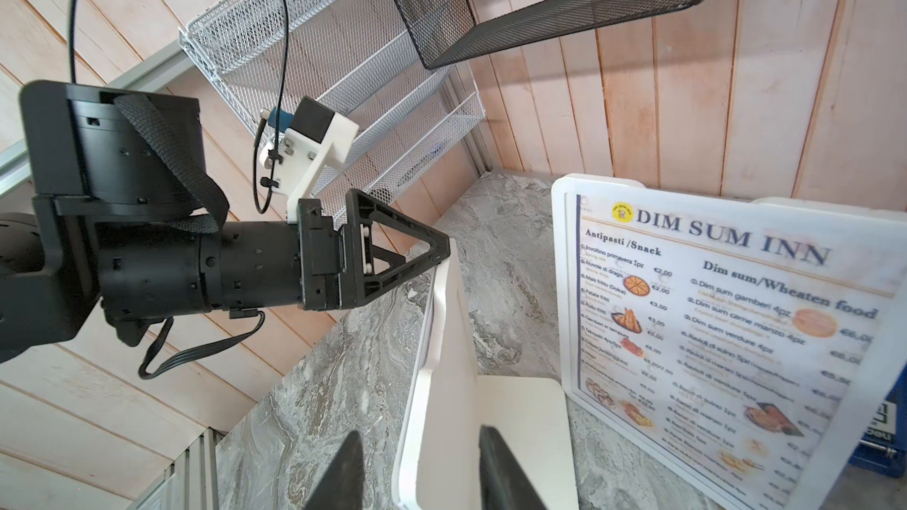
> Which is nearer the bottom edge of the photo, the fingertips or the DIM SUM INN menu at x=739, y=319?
The fingertips
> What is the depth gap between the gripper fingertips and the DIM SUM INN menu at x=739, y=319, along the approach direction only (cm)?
8.6 cm
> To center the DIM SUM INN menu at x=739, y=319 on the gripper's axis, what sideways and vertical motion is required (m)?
Right 0.170 m, then down 0.020 m
